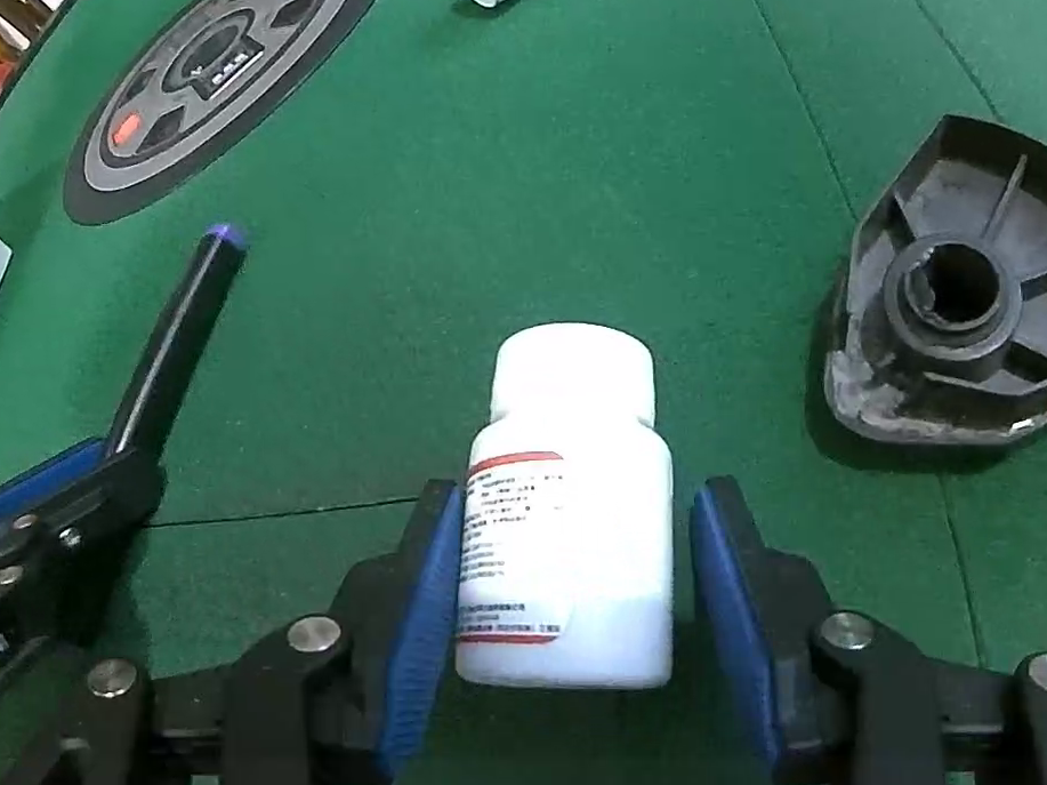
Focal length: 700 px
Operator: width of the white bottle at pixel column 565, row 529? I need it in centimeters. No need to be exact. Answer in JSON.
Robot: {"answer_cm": 3}
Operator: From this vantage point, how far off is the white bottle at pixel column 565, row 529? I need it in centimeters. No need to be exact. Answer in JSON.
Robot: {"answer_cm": 10}
